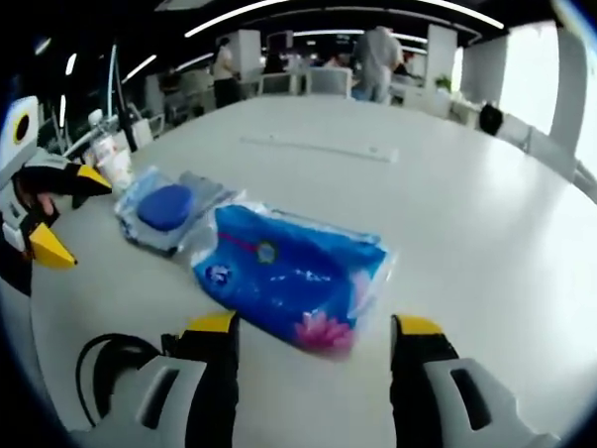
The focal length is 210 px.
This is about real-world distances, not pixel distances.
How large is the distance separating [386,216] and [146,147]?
721 millimetres

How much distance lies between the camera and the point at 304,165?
0.296m

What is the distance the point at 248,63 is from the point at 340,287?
560.2 cm

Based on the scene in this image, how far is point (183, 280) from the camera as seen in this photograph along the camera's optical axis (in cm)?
15.9

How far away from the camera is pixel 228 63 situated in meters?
2.482

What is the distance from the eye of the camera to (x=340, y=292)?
12.5cm

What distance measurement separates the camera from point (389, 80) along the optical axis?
1943 millimetres

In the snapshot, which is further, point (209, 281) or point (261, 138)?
point (261, 138)

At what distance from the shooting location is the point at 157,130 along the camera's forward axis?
6.780 ft

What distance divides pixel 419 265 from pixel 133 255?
29.3 cm

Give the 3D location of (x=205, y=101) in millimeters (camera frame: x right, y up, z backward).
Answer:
(-1936, 2471, -3450)

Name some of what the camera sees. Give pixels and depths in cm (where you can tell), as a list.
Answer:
- long pale strip [322, 148]: 34.0 cm
- black coiled cable [108, 365]
- blue tissue pack [285, 273]: 14.2 cm

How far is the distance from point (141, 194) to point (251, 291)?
0.265 m

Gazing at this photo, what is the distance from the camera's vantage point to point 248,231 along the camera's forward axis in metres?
0.154

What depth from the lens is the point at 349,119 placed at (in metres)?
0.489

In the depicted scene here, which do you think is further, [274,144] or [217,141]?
[217,141]

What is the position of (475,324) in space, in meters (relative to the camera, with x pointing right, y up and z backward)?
(0.136, -0.080, -0.105)

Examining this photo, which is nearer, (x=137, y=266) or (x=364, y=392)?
(x=364, y=392)
